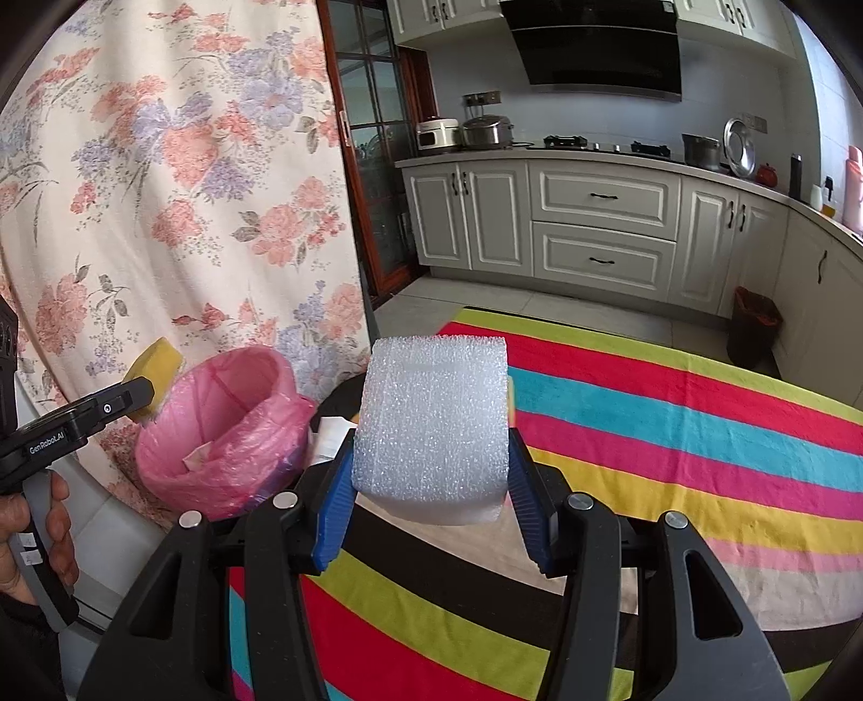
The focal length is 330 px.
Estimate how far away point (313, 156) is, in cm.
51.9
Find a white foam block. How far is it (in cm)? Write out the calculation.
Position in the image: (432, 432)
Edges: (356, 430), (507, 430)
Size in the image = 507 - 356 = 151 px
Physical size ≈ 5.0 cm
Distance from the camera = focal length × physical size / size in the image = 330 × 5.0 / 151 = 10.9 cm
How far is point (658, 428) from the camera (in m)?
0.289
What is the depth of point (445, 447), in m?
0.101
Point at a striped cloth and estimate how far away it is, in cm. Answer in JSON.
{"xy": [418, 612], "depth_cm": 20.1}
